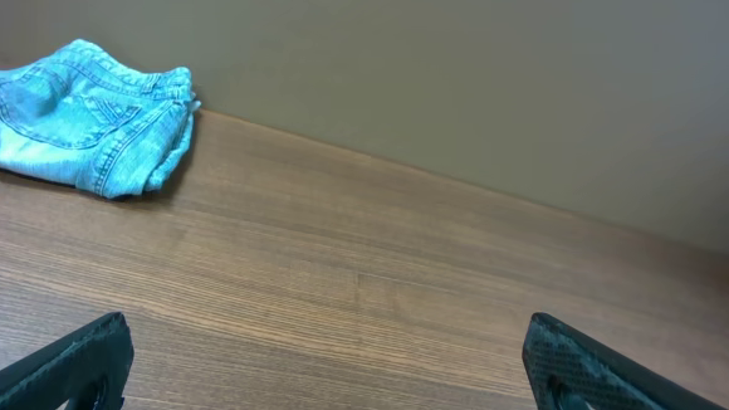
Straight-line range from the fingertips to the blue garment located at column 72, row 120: 17.3 in.
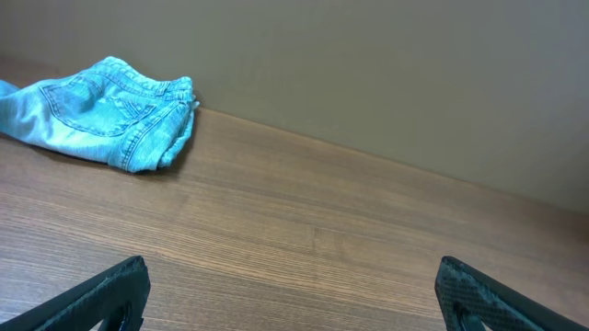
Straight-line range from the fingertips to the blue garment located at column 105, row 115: 17.4 in.
